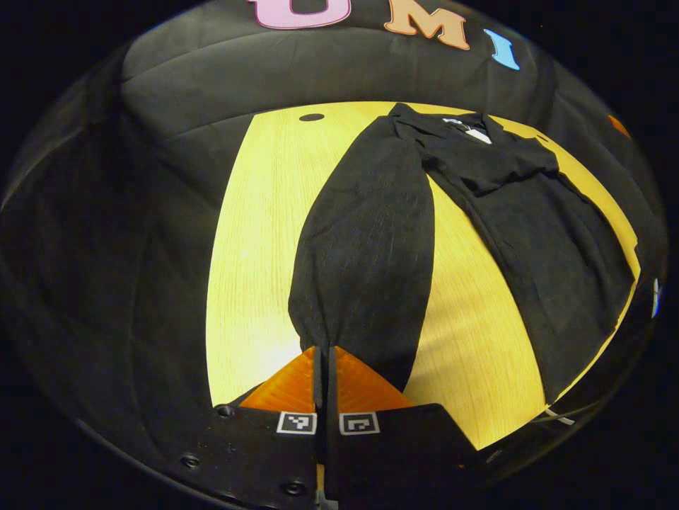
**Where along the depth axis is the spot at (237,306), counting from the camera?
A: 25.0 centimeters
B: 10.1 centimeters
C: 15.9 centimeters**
C

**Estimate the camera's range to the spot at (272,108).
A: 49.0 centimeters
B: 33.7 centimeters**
A

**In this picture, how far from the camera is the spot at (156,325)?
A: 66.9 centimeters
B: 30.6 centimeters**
B

